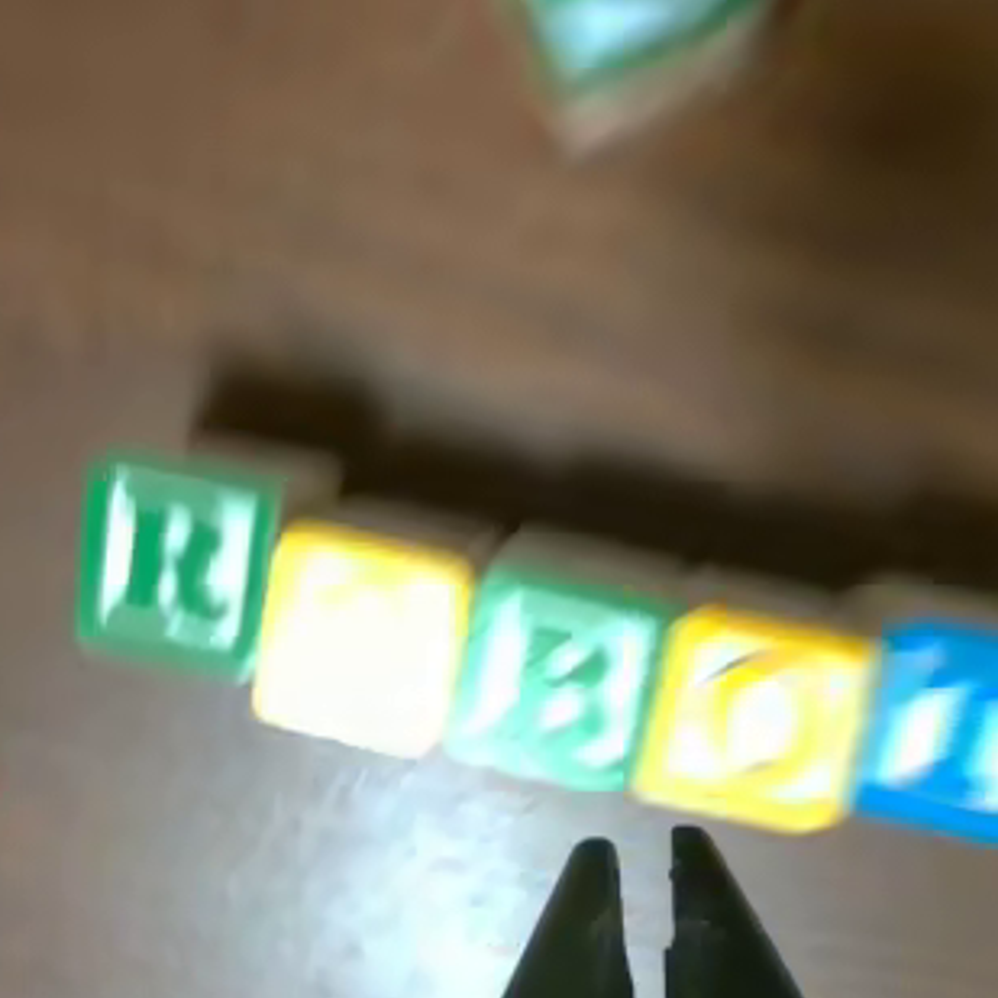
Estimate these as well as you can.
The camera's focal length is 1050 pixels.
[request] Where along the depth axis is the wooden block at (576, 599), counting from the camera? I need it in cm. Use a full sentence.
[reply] The depth of the wooden block at (576, 599) is 15.6 cm.
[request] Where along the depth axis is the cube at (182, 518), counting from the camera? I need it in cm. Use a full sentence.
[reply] The depth of the cube at (182, 518) is 15.8 cm.
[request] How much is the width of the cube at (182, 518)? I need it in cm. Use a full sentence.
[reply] Side to side, the width of the cube at (182, 518) is about 2.8 cm.
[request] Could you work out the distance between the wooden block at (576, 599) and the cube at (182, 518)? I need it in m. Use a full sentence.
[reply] A string stretched from the wooden block at (576, 599) to the cube at (182, 518) would measure 0.061 m.
